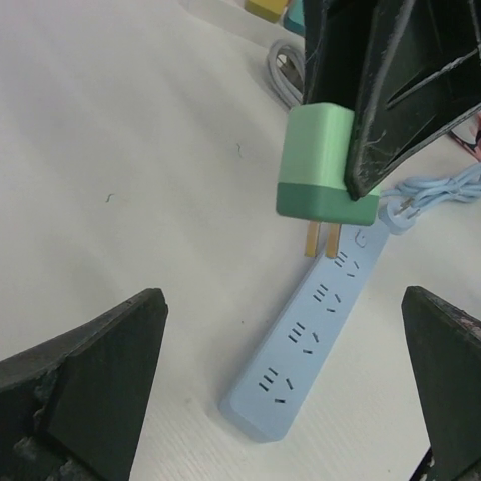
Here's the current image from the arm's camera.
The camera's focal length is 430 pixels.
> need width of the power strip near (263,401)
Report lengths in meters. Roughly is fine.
around 0.04 m
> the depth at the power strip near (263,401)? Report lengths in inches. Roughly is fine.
around 11 in
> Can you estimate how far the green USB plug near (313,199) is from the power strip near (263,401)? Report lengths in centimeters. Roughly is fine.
around 16 cm
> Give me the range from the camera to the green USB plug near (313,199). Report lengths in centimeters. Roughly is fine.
around 16 cm
